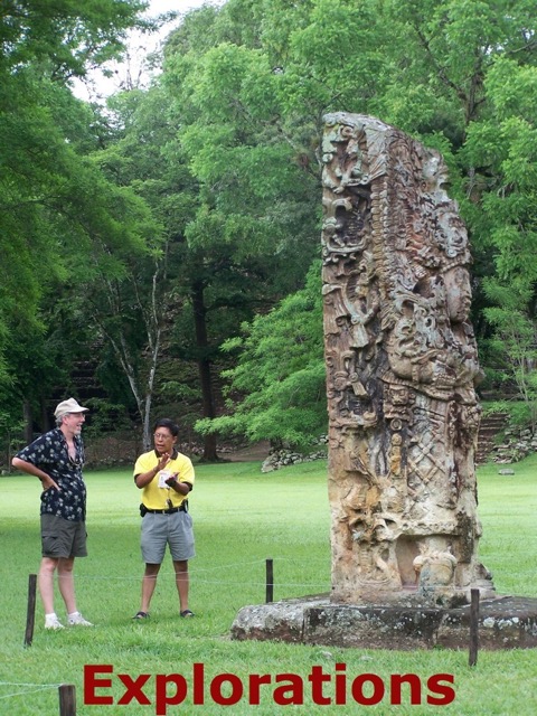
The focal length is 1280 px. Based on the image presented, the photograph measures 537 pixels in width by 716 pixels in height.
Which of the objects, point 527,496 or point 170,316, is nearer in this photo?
point 527,496

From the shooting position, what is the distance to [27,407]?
49.9 m

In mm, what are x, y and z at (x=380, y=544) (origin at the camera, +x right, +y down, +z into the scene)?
(885, 1467, 10047)

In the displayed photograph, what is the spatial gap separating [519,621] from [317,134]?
1274 inches

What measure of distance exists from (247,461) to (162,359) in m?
11.1

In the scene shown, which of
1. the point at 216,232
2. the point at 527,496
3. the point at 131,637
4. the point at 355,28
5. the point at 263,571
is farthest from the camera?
the point at 216,232

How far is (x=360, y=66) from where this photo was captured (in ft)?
121

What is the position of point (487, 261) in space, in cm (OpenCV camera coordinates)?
(732, -324, 4272)

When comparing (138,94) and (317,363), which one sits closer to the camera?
(317,363)

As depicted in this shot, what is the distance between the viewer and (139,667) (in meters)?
8.62

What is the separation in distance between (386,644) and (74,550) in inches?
113

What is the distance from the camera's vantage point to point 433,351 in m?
10.3

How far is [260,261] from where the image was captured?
50.3 metres

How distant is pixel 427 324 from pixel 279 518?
42.7 feet

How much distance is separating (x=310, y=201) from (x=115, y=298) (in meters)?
10.3

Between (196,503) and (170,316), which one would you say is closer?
(196,503)

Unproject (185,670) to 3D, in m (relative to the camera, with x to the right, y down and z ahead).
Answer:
(-0.56, 2.09, 8.53)

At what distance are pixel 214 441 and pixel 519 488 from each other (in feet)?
66.6

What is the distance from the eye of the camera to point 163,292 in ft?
162

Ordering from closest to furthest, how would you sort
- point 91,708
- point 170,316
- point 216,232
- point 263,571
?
point 91,708
point 263,571
point 216,232
point 170,316

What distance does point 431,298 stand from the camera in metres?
10.4

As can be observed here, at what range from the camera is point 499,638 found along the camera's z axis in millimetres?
9023

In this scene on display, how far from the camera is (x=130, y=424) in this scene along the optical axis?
52562 millimetres
